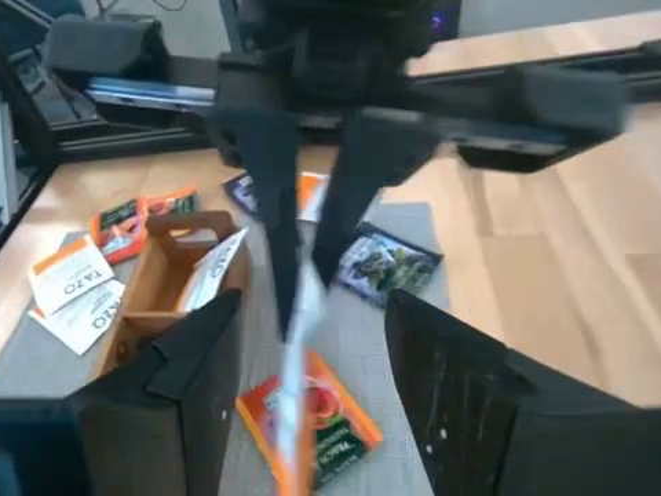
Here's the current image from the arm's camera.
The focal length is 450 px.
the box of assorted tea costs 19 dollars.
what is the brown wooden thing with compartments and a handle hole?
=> a wooden caddy
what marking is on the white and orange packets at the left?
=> they have the word tazo printed on them.
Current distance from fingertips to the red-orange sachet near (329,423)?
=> 192 mm
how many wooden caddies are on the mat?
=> there is one wooden caddy.
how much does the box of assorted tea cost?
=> 19 dollars
